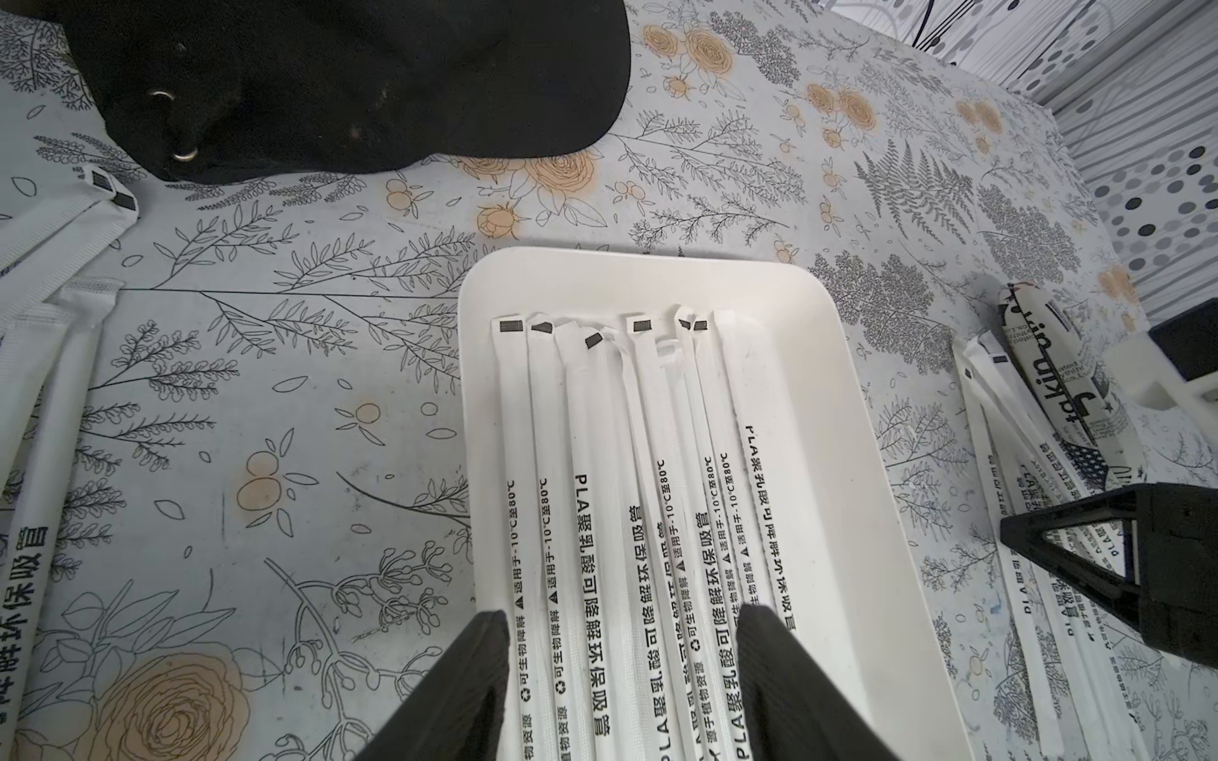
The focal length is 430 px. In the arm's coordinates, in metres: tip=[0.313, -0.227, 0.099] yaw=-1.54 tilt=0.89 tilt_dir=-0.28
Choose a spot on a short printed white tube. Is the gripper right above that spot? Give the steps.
Short printed white tube: pixel (1054, 375)
Spot straight below the gripper: (542, 596)
Error right in the image ~ 0.360 m
Error up in the image ~ 0.127 m
Image right, in the arm's axes = (cos(yaw), sin(yaw)) = (cos(-1.54), sin(-1.54)) = (0.031, -1.000)
Image up, in the arm's axes = (-sin(yaw), cos(yaw)) = (1.000, 0.031)
Move = error right * image right + error up * image up = 0.360 * (0.031, -1.000) + 0.127 * (1.000, 0.031) = (0.138, -0.356) m
New position = tip + move = (0.313, -0.227) + (0.138, -0.356) = (0.451, -0.583) m
Length of the move = sqrt(0.138**2 + (-0.356)**2) = 0.382 m
Lined up (within 0.02 m)? 0.382 >= 0.02, so no
